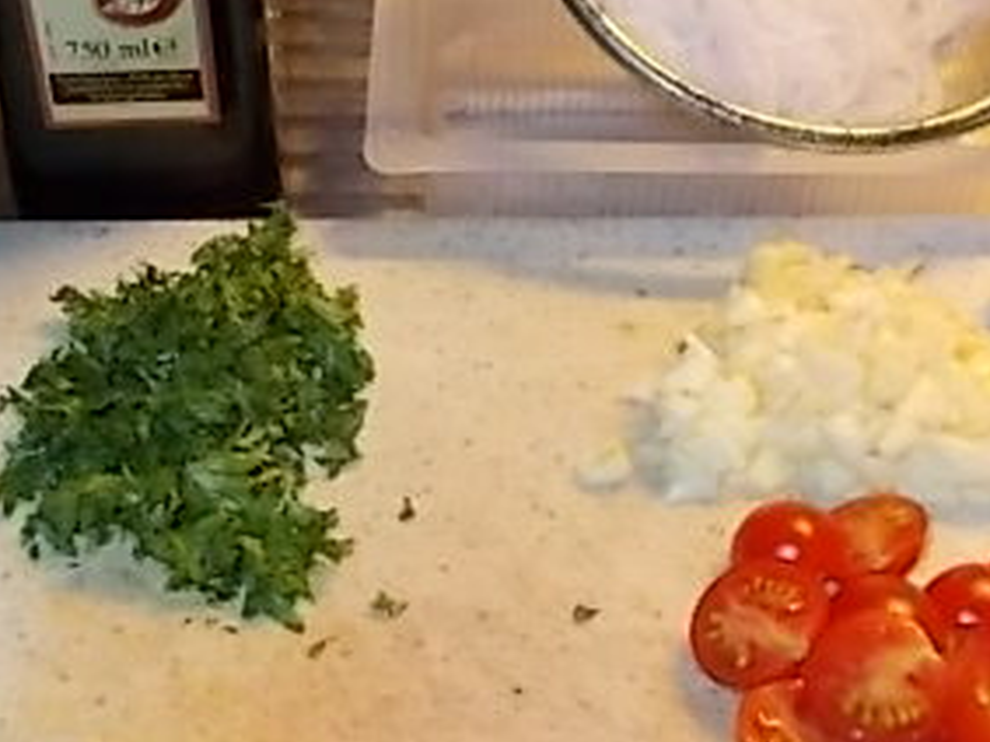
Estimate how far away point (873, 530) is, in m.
0.33
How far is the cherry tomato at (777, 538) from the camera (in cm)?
33.7
